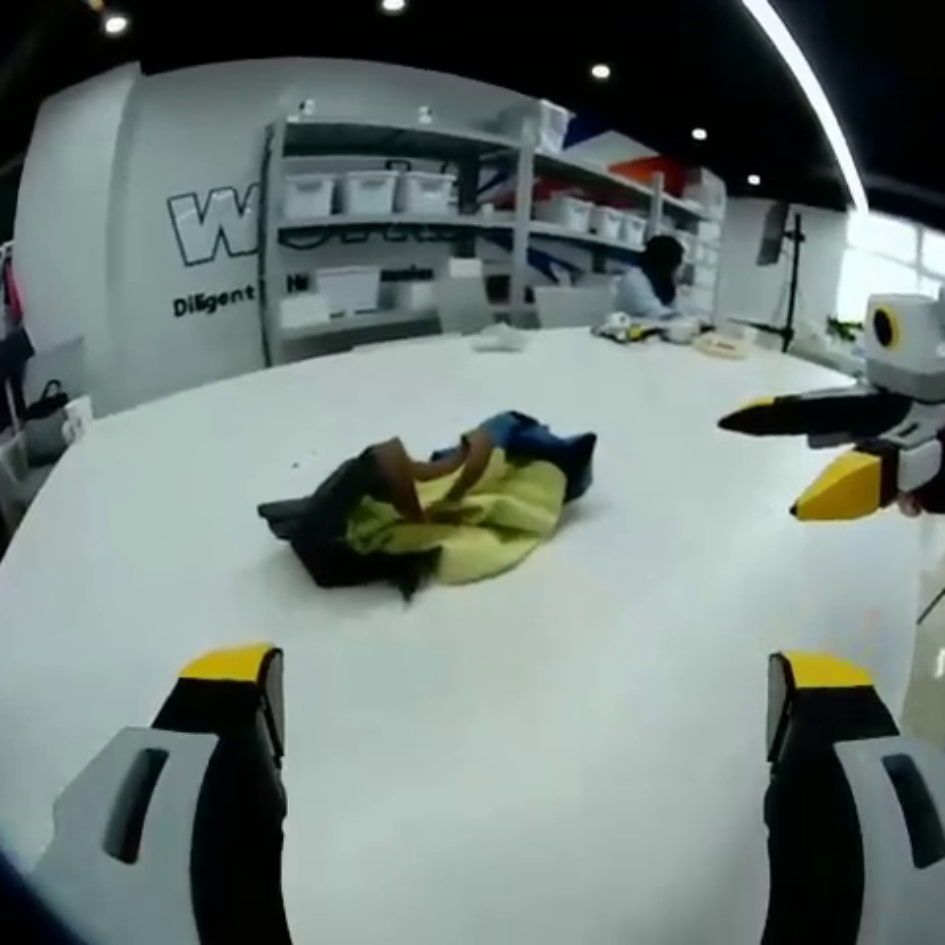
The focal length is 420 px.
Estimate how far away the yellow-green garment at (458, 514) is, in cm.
32.0
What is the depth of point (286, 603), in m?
0.25
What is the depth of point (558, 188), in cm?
301.8
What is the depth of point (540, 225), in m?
2.40
